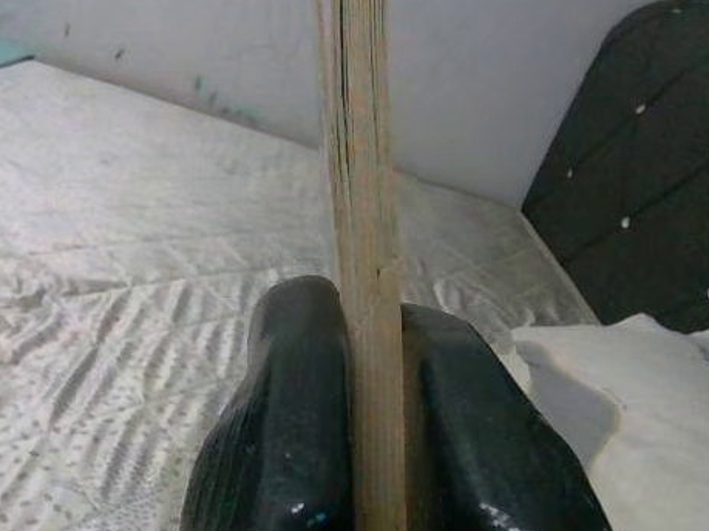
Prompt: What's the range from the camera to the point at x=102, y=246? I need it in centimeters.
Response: 80.3 cm.

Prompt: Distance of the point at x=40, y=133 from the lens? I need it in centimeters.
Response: 103.9 cm.

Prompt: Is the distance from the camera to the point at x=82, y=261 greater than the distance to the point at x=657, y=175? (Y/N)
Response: N.

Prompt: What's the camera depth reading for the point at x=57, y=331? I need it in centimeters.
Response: 63.8 cm.

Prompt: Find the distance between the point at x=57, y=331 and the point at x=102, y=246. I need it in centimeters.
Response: 19.0 cm.

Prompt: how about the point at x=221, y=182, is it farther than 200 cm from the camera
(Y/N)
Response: N.

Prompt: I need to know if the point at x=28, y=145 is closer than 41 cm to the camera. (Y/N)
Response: N.

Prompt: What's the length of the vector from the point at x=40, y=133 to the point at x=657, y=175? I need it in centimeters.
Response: 104.6 cm.

